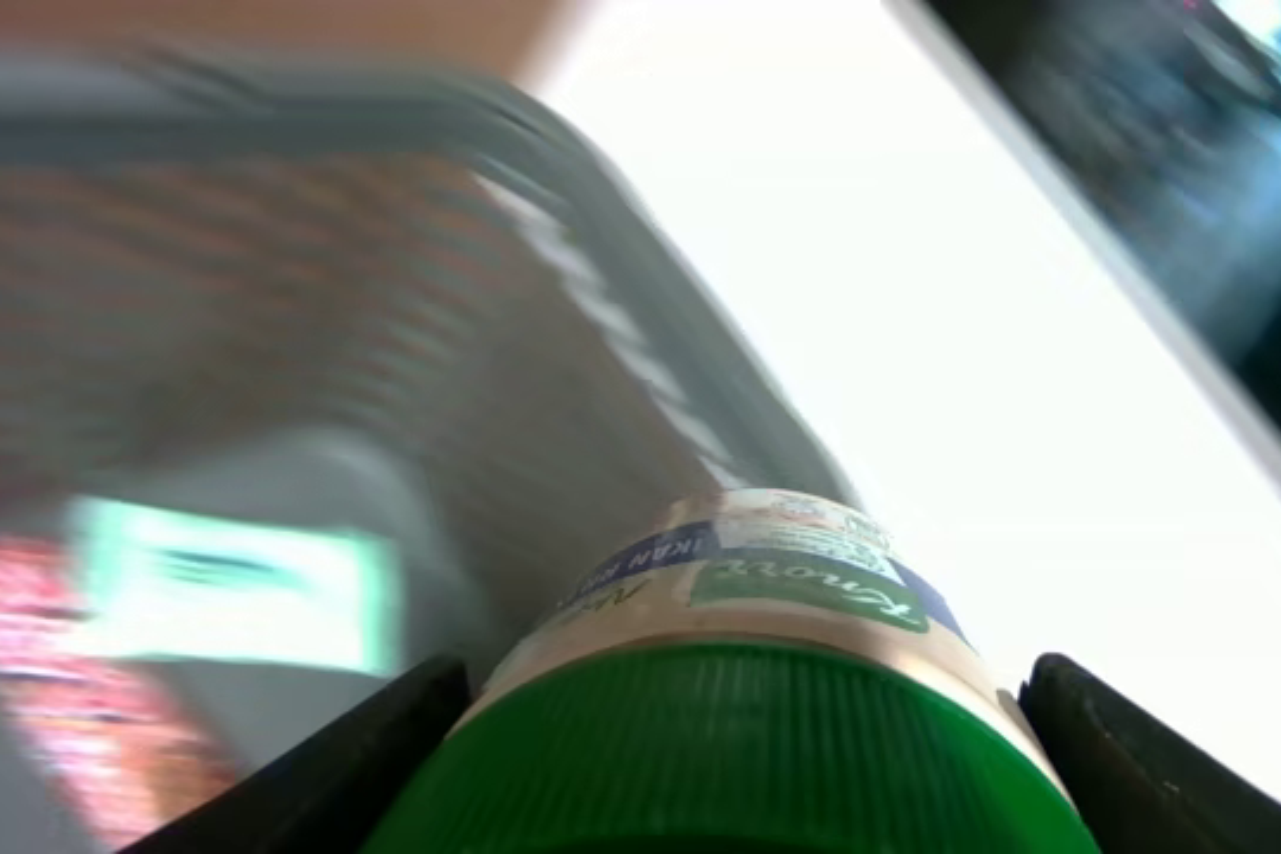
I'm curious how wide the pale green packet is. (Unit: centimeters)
~7.3 cm

